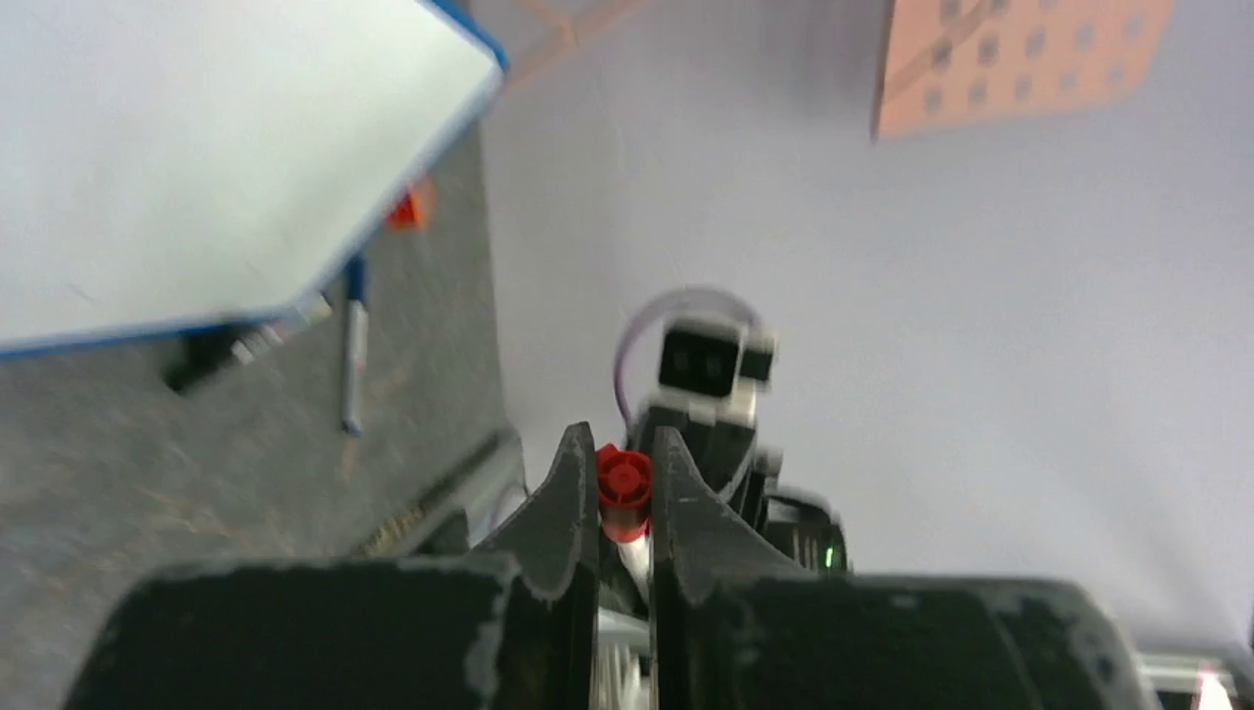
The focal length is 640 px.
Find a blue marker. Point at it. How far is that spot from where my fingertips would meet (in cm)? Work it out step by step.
Where the fingertips would meet: at (628, 437), depth ≈ 14.9 cm
Blue marker: at (354, 332), depth ≈ 49.3 cm
Forward = object depth - fingertip depth = 49.3 - 14.9 = 34.4 cm
Right of the fingertips ≈ -21.7 cm
Down from the fingertips ≈ -3.8 cm
Total distance = √(forward² + right² + down²) = √(34.4² + (-21.7)² + (-3.8)²) = 40.8 cm
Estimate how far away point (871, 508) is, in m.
0.838
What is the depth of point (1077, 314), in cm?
74.8
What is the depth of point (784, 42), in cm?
71.5
